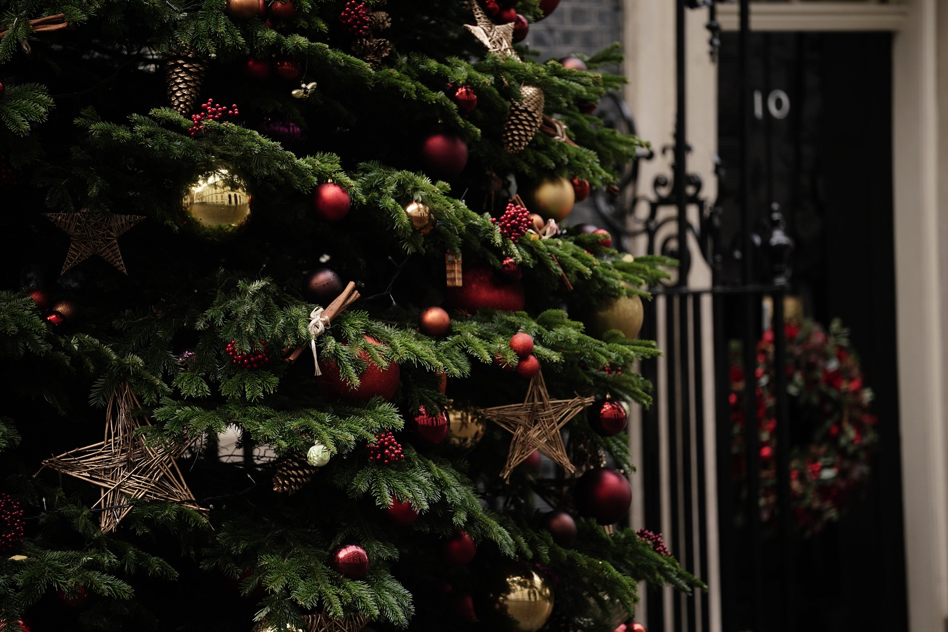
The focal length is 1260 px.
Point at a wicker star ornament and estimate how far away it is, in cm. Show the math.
Pixel: (126, 463)
Endpoints: (98, 442), (200, 509)
Span in pixels = √((200 − 98)² + (509 − 442)²) = 122 px
True span ≈ 24.7 cm
Depth = focal length × true span / span in pixels = 1260 × 24.7 / 122 = 255.1 cm
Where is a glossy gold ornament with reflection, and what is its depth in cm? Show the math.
Pixel: (216, 203)
Endpoints: (206, 238), (227, 164)
Span in pixels = √((227 − 206)² + (238 − 164)²) = 77 px
True span ≈ 15.7 cm
Depth = focal length × true span / span in pixels = 1260 × 15.7 / 77 = 256.9 cm
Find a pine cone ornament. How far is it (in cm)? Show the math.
Pixel: (184, 78)
Endpoints: (182, 115), (187, 45)
Span in pixels = √((187 − 182)² + (115 − 45)²) = 70 px
True span ≈ 14.5 cm
Depth = focal length × true span / span in pixels = 1260 × 14.5 / 70 = 261.0 cm
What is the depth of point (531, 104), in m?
2.938
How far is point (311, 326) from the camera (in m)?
2.551
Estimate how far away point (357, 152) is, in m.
3.029
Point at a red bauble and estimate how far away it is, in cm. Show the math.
Pixel: (484, 291)
Endpoints: (446, 288), (522, 295)
Span in pixels = √((522 − 446)² + (295 − 288)²) = 76 px
True span ≈ 17.5 cm
Depth = focal length × true span / span in pixels = 1260 × 17.5 / 76 = 290.1 cm
